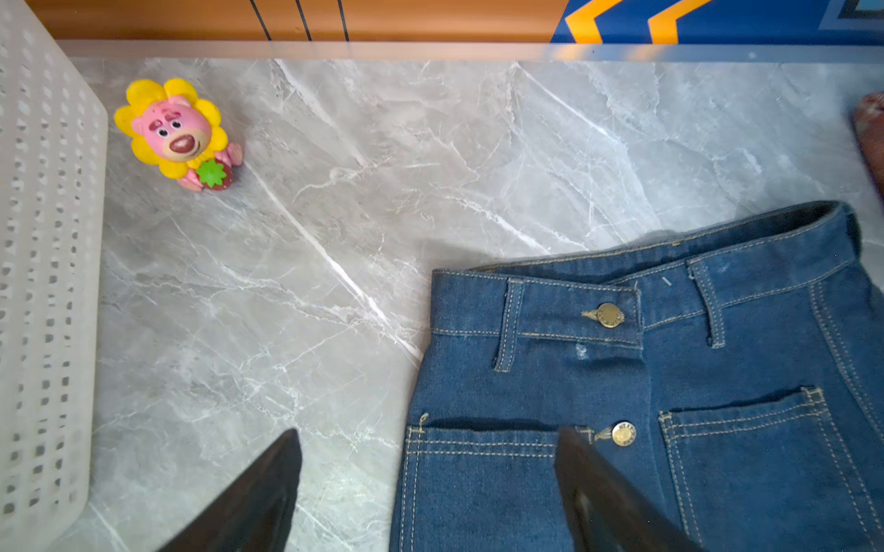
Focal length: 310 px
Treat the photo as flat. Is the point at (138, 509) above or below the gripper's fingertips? In the photo, the point at (138, 509) is below the gripper's fingertips.
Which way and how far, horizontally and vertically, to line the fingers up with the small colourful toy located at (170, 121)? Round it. To aim the arm at the small colourful toy located at (170, 121), jog it 6 in to the left and 3 in up.
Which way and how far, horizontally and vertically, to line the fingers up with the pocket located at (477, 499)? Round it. To aim the arm at the pocket located at (477, 499), jog it 1 in to the right and 5 in down.
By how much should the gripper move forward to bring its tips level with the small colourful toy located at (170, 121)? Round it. In the pointing direction, the distance still to close between the jaws and the small colourful toy located at (170, 121) is 6 in.
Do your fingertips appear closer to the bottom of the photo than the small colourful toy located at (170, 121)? Yes.
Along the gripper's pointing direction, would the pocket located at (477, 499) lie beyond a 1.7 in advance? Yes.
